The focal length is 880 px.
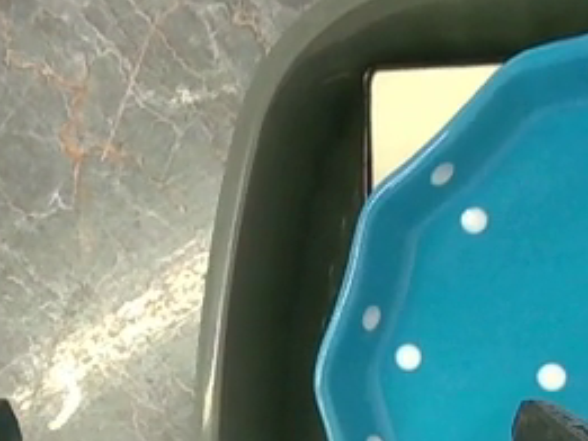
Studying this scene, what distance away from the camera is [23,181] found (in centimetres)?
34.9

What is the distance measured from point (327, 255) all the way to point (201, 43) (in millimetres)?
100

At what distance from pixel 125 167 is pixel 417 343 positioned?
144mm

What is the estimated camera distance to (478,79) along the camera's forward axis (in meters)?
0.274

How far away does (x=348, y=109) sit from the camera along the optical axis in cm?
29.2

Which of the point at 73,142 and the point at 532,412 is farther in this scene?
the point at 73,142

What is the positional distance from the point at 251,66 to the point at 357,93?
0.192 feet

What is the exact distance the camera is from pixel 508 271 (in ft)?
0.808

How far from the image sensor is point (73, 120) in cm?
34.8

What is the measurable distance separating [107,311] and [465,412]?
0.485 feet

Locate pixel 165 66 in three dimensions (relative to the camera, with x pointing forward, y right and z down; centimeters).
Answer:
(34.2, -4.9, -5.8)

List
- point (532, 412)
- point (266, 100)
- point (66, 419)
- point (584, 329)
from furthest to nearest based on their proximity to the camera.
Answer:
point (66, 419) → point (266, 100) → point (584, 329) → point (532, 412)

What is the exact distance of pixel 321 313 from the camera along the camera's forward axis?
0.296 metres

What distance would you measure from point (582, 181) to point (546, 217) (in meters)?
0.013

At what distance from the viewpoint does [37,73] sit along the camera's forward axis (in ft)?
1.169

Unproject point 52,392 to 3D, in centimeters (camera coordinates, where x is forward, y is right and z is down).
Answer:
(33.0, -9.2, 6.6)

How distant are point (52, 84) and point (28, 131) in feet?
0.069

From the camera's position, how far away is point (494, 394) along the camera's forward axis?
243mm

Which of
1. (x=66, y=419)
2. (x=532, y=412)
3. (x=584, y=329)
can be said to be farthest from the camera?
(x=66, y=419)

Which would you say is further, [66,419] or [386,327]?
[66,419]

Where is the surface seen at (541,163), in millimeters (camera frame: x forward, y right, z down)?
(247, 68, -15)

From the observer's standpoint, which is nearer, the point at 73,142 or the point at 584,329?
the point at 584,329

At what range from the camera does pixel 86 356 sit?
0.329m
